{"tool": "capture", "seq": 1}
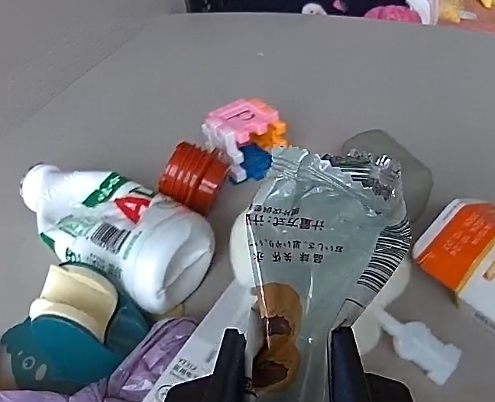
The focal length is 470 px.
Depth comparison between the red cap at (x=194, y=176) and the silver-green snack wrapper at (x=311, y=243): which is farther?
The red cap
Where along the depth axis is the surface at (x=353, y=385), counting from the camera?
3.4 in
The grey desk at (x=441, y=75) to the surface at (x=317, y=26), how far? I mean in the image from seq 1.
6.7 in
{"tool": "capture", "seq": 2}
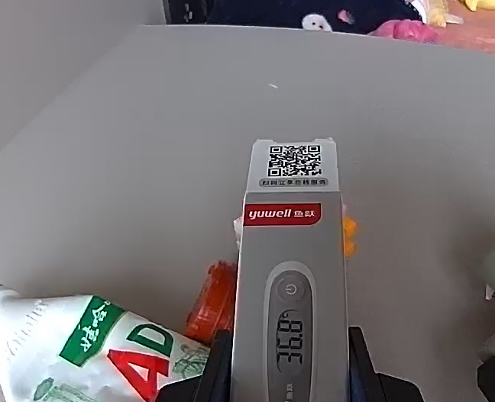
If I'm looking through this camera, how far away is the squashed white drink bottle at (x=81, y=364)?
6.4 in
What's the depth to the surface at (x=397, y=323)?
7.8 in
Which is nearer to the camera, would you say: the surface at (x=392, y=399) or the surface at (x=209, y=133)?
The surface at (x=392, y=399)
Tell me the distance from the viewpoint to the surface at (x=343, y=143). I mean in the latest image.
11.8 in
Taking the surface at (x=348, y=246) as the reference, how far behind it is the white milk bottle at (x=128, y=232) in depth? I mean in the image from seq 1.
4.1 in
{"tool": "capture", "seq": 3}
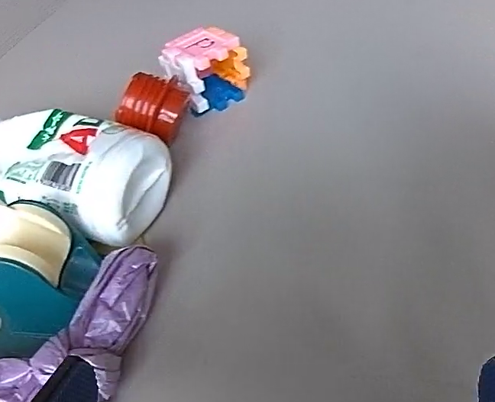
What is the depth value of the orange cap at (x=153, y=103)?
9.3 in
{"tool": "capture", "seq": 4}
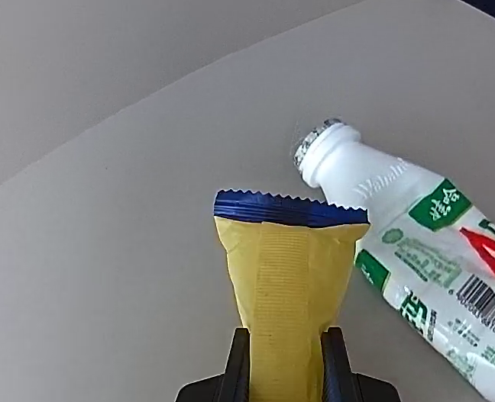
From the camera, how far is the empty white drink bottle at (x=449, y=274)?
6.3 in
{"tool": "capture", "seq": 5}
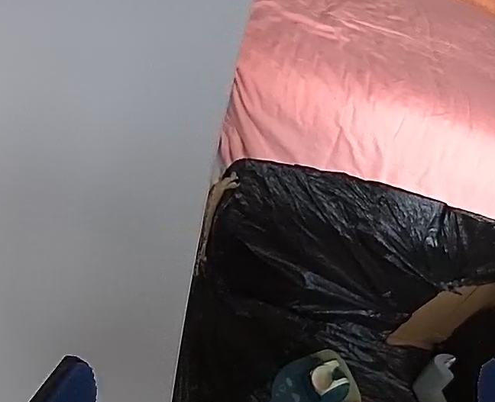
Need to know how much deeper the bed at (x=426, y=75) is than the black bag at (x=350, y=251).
22.2 in
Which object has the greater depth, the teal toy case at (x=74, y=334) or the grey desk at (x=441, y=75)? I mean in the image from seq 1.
The grey desk
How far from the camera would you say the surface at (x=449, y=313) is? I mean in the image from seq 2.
7.8 in
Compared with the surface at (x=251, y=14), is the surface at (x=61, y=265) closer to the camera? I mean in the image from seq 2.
Yep
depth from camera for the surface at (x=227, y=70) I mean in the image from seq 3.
10.9 in
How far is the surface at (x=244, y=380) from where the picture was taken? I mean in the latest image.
17.6 in
